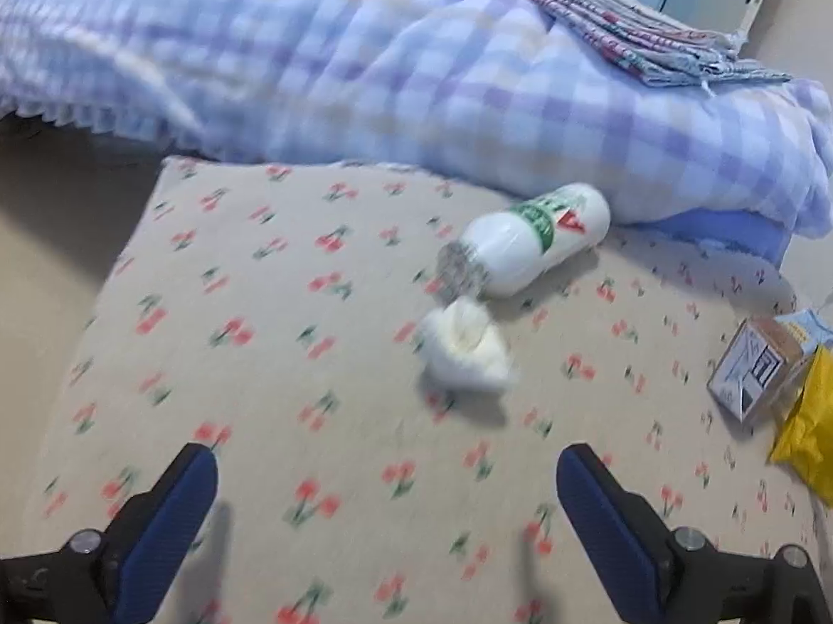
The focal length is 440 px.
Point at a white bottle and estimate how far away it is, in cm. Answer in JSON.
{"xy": [500, 253], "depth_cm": 17.4}
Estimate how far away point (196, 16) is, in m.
0.280
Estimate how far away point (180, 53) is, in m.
0.295
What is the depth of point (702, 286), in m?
0.246
